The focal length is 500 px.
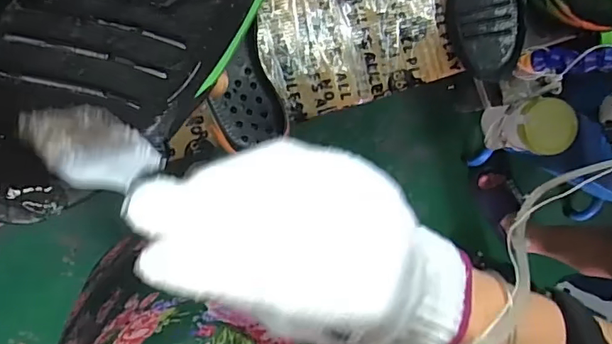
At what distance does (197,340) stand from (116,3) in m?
0.21

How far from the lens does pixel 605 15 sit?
20.22 inches

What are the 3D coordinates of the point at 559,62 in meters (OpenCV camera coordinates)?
(0.290, -0.126, 0.568)

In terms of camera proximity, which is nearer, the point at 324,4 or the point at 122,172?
the point at 122,172

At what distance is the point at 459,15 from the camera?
584 mm

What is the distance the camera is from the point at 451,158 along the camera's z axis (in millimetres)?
1386

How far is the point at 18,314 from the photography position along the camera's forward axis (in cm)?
133.8

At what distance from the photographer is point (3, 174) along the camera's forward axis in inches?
8.73

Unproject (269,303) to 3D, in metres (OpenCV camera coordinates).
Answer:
(-0.014, 0.049, 0.192)

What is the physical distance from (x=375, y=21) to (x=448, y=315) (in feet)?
1.34

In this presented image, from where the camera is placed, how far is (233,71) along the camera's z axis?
0.54 meters

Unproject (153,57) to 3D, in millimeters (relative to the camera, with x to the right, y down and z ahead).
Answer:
(-71, -54, 229)

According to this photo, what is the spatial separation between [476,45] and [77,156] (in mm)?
489

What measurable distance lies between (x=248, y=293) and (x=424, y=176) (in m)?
1.30

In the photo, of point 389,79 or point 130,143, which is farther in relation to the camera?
point 389,79

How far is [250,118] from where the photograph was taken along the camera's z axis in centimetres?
55.1

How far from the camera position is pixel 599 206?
1336 mm

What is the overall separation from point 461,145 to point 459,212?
0.656ft

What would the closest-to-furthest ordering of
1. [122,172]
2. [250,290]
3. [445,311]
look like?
[250,290]
[122,172]
[445,311]

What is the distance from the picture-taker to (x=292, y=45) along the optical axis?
1.866 ft

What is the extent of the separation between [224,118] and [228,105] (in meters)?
0.01

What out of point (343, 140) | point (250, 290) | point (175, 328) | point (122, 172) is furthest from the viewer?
point (343, 140)

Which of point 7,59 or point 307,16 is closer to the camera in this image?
point 7,59
